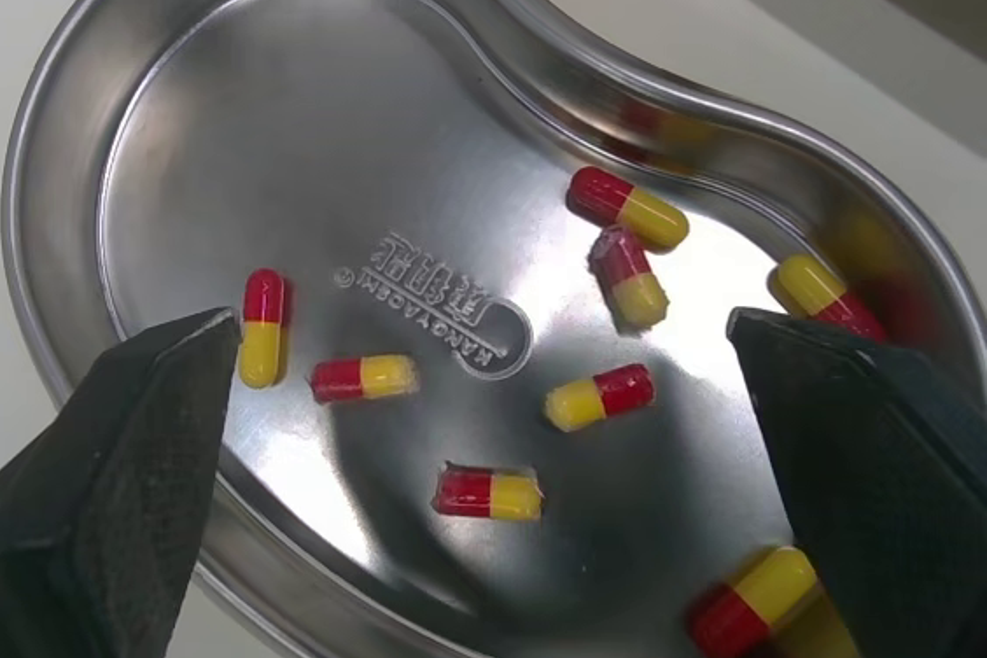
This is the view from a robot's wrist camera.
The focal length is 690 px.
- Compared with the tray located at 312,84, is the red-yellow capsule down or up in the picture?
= down
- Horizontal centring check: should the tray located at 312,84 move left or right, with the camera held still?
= right
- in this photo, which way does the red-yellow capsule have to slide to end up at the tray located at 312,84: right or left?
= left
